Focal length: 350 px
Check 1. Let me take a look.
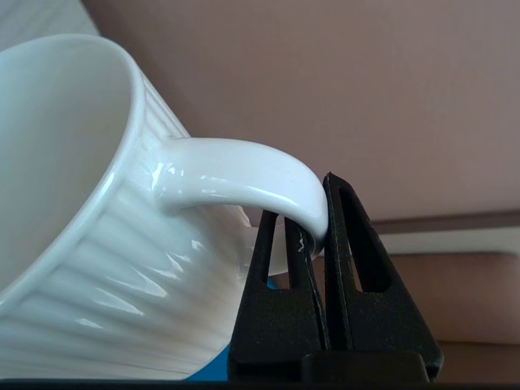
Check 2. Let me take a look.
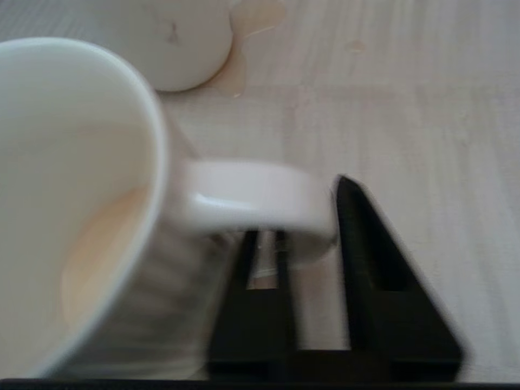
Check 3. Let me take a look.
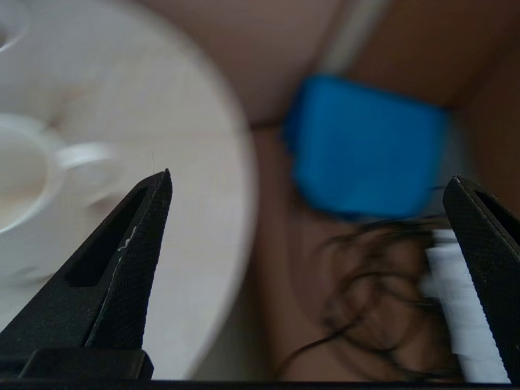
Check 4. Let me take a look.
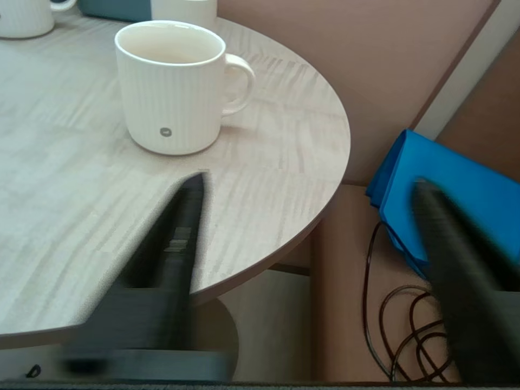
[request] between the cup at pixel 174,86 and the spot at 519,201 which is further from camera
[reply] the spot at 519,201
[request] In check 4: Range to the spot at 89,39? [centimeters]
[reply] 47.0 cm
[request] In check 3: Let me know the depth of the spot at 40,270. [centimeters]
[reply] 28.2 cm
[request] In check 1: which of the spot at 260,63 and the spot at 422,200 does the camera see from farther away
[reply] the spot at 422,200
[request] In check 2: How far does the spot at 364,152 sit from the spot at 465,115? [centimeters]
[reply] 5.3 cm
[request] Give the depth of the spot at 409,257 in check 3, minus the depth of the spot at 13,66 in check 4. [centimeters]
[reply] 26.4 cm
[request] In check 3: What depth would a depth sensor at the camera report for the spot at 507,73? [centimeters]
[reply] 58.1 cm
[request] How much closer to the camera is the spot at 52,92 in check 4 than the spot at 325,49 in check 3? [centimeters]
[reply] 23.8 cm
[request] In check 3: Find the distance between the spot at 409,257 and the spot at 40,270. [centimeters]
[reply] 61.2 cm
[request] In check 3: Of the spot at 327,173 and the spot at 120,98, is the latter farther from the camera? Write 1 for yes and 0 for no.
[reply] 0
